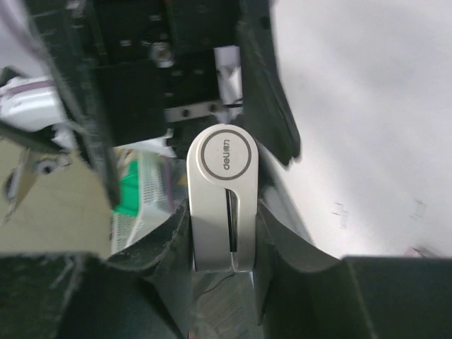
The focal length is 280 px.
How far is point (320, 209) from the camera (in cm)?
34.1
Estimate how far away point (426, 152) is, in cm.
25.4
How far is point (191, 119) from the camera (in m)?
0.207
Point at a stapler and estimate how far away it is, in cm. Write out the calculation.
Pixel: (224, 198)
Endpoints: (222, 124), (222, 270)
Apparent span = 270 - 124 = 146 px
Real span ≈ 6.5 cm
Distance from the camera = focal length · real span / apparent span = 280 · 6.5 / 146 = 12.5 cm
